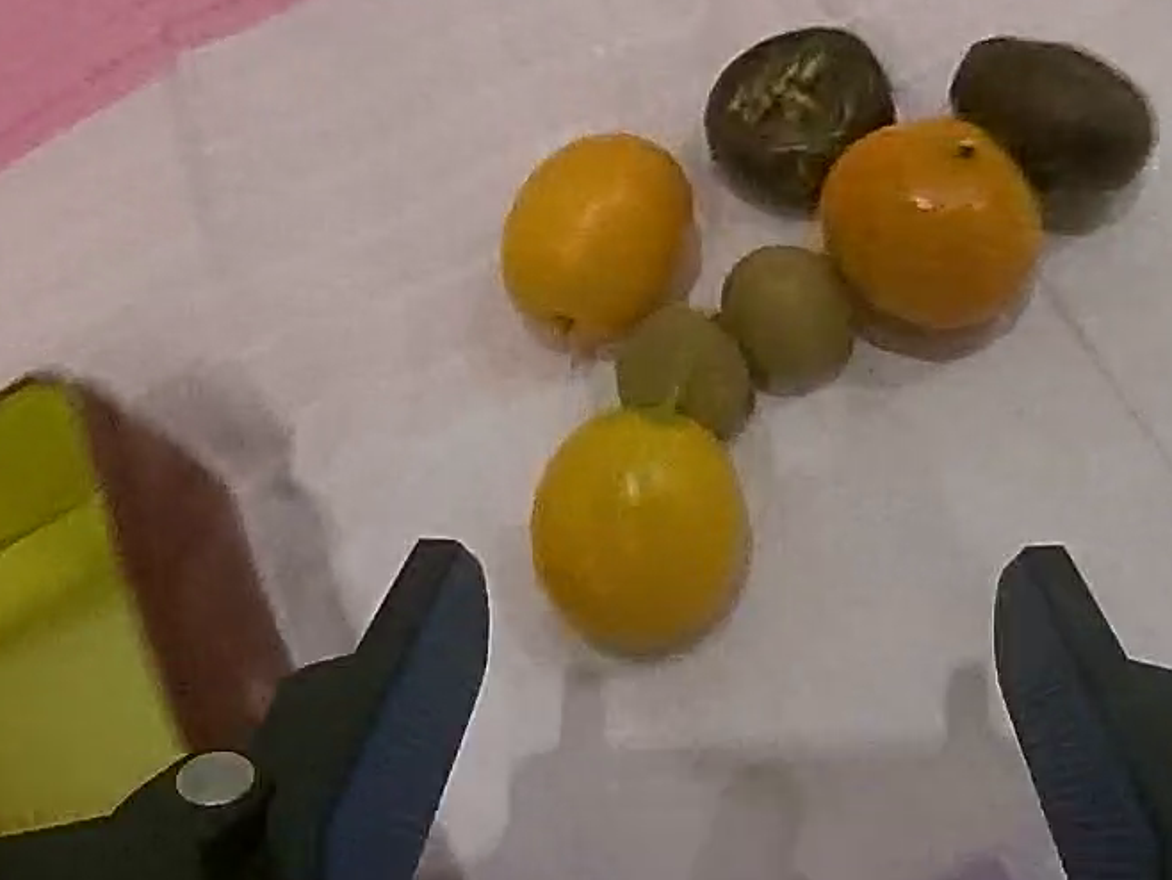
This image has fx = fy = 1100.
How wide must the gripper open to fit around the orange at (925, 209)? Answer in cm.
3.7
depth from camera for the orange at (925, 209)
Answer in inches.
7.5
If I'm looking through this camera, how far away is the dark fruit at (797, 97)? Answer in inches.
8.6
